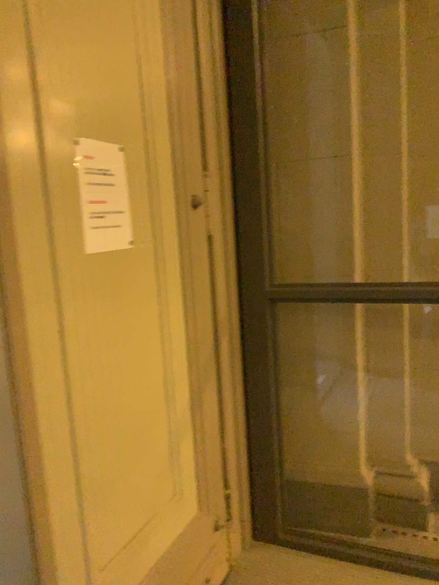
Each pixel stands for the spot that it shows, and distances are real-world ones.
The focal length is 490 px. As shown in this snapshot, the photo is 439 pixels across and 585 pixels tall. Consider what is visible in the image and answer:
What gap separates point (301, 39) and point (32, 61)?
1.31 metres

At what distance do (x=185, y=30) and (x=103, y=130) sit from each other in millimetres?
682

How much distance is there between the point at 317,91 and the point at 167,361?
1286mm

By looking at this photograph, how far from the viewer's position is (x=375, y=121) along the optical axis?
86.7 inches

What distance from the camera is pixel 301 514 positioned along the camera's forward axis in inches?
90.1

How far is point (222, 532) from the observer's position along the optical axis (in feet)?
6.69

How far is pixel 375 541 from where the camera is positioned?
2139 millimetres

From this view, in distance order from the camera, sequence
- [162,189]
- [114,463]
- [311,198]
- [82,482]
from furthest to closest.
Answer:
[311,198]
[162,189]
[114,463]
[82,482]

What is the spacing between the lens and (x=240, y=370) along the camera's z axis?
2.11 meters

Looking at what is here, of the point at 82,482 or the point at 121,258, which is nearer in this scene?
the point at 82,482

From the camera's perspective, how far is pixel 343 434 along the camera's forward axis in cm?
225

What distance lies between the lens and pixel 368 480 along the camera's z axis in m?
2.27

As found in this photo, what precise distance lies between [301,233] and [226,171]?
1.44ft

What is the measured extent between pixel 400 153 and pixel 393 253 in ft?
1.54

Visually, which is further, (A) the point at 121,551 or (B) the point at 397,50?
(B) the point at 397,50

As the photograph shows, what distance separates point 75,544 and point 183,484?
582 mm

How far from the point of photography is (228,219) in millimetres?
2012

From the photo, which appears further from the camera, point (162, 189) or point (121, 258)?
point (162, 189)

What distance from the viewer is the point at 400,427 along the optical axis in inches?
90.0

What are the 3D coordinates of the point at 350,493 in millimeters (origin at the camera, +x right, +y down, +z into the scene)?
(604, 954, 2230)

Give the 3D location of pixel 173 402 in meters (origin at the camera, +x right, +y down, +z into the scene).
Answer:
(-0.16, 0.41, 1.73)

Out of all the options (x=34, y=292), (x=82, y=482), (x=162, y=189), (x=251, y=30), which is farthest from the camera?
(x=251, y=30)

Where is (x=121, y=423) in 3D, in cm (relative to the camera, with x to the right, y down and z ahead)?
(-29, 41, 145)
